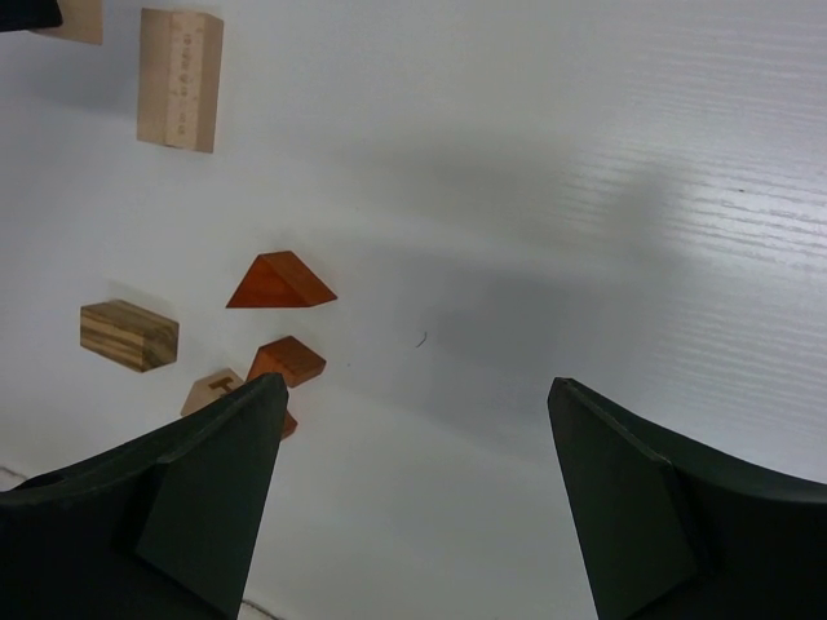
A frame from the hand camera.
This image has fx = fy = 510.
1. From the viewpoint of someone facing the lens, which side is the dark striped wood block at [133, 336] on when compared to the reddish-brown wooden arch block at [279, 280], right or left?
right
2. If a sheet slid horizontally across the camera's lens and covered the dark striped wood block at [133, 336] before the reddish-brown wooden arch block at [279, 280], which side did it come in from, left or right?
left
